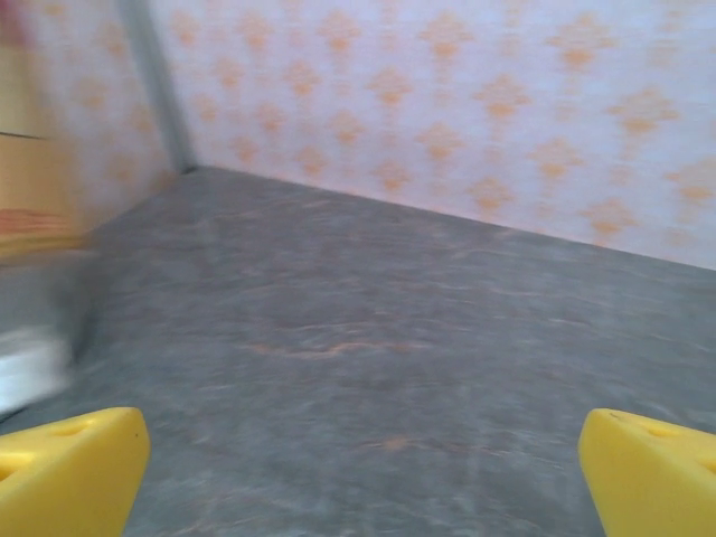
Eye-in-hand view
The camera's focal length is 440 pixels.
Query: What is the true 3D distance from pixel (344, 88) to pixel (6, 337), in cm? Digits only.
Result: 47
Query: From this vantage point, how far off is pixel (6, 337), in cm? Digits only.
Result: 38
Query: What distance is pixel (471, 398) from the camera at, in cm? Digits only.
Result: 37
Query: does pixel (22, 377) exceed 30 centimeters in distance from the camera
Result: yes
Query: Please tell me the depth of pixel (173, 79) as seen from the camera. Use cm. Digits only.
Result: 75
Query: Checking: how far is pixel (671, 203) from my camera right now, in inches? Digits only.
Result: 18
